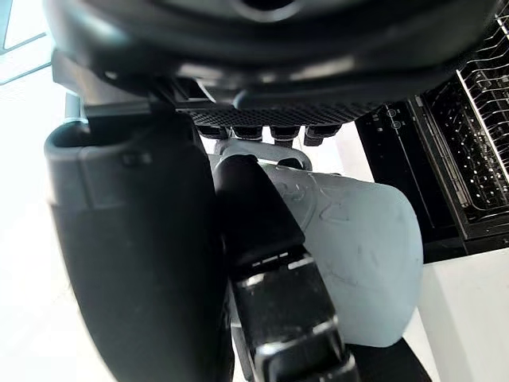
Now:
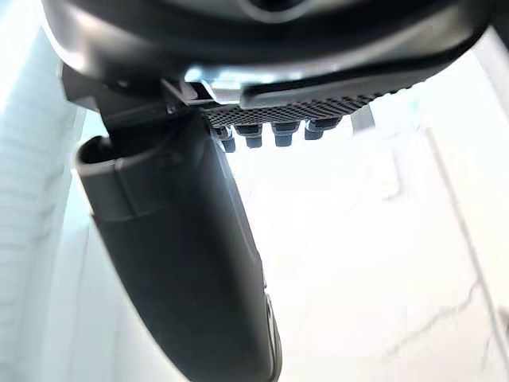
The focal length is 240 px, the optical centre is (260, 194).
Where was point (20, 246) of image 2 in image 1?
out of view
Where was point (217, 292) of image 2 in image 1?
on the gripper
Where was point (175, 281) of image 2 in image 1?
on the gripper
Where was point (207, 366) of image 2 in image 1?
on the gripper
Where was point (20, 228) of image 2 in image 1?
out of view
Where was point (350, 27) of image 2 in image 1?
on the gripper
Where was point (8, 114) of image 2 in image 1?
out of view
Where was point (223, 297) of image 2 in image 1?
on the gripper
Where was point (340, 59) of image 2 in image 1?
on the gripper
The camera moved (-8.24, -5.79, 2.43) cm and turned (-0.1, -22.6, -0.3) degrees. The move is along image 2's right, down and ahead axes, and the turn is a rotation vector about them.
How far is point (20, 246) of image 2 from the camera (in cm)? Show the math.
Match in image 1: out of view, so can't triangulate
Depth by eye ~ 202.4 cm
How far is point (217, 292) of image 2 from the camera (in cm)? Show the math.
Match in image 1: it moves with the camera, so can't triangulate
Depth by eye ~ 6.4 cm
